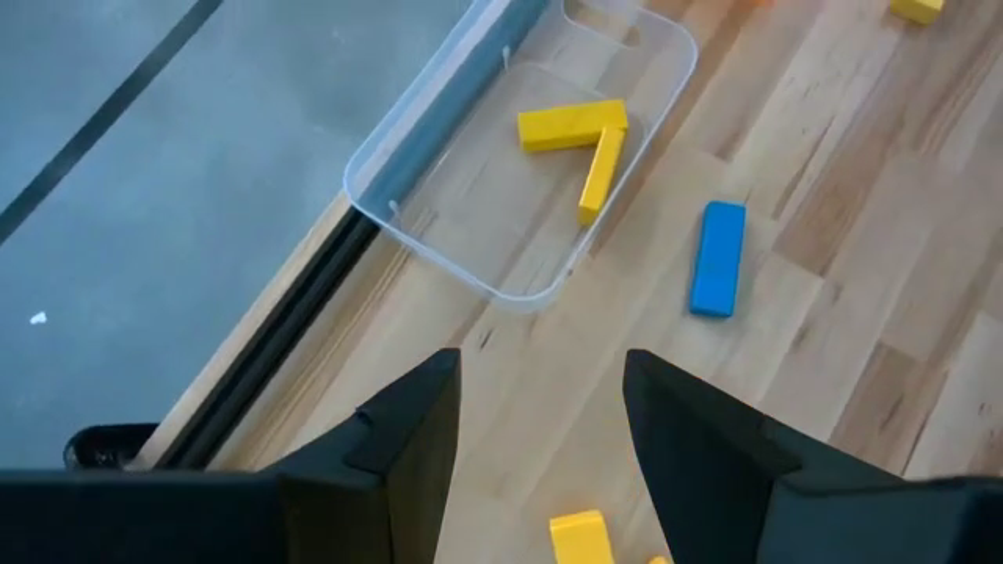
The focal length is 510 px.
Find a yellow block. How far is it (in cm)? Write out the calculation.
Position in the image: (558, 127)
Opposite edges: (518, 133), (627, 119)
Size in the image = sqrt((627 - 518)^2 + (133 - 119)^2) = 110 px
Actual size ≈ 7.6 cm
Distance = focal length * actual size / size in the image = 510 * 7.6 / 110 = 35.2 cm
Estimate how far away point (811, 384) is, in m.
0.317
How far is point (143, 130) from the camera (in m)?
1.439
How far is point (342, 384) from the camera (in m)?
0.337
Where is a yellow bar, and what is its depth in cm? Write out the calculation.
Position in the image: (611, 141)
Opposite edges: (584, 226), (616, 129)
Size in the image = sqrt((616 - 584)^2 + (226 - 129)^2) = 102 px
Actual size ≈ 6.7 cm
Distance = focal length * actual size / size in the image = 510 * 6.7 / 102 = 33.5 cm
